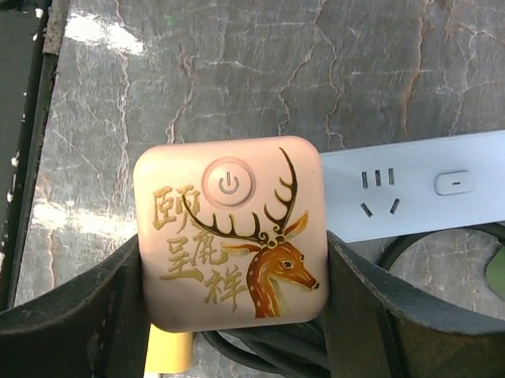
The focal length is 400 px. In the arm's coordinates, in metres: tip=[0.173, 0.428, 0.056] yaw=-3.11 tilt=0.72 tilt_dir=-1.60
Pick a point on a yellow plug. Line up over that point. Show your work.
Yellow plug: at (169, 349)
Spot straight below the gripper: (238, 241)
Error right in the picture ~ -0.032 m
Error up in the picture ~ -0.063 m
Picture right, in the arm's axes = (cos(yaw), sin(yaw)) = (cos(-3.11), sin(-3.11)) = (-1.000, -0.032)
Picture up, in the arm's axes = (-sin(yaw), cos(yaw)) = (0.032, -1.000)
Move = error right * picture right + error up * picture up = -0.032 * (-1.000, -0.032) + (-0.063) * (0.032, -1.000) = (0.030, 0.064) m
Goal = tip + move = (0.173, 0.428) + (0.030, 0.064) = (0.203, 0.492) m
Length of the move = sqrt(0.030**2 + 0.064**2) = 0.071 m
Lined up before the move (within 0.02 m)? 0.071 >= 0.02, so no
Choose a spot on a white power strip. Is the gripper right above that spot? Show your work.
White power strip: at (436, 184)
Spot straight below the gripper: (238, 241)
Error right in the picture ~ 0.096 m
Error up in the picture ~ 0.015 m
Picture right, in the arm's axes = (cos(yaw), sin(yaw)) = (cos(-3.11), sin(-3.11)) = (-1.000, -0.032)
Picture up, in the arm's axes = (-sin(yaw), cos(yaw)) = (0.032, -1.000)
Move = error right * picture right + error up * picture up = 0.096 * (-1.000, -0.032) + 0.015 * (0.032, -1.000) = (-0.096, -0.018) m
Goal = tip + move = (0.173, 0.428) + (-0.096, -0.018) = (0.077, 0.410) m
Length of the move = sqrt((-0.096)**2 + (-0.018)**2) = 0.098 m
Lined up (within 0.02 m)? 0.098 >= 0.02, so no
